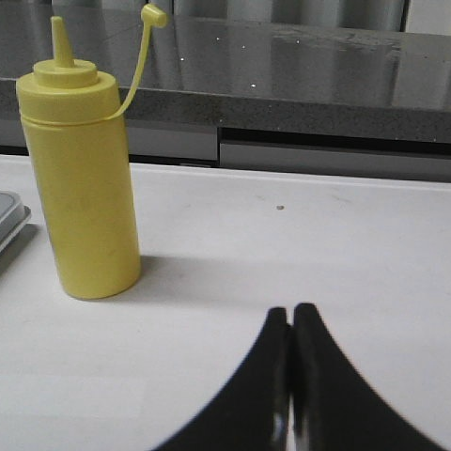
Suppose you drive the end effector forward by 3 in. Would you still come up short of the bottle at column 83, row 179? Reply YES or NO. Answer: YES
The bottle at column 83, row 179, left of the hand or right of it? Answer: left
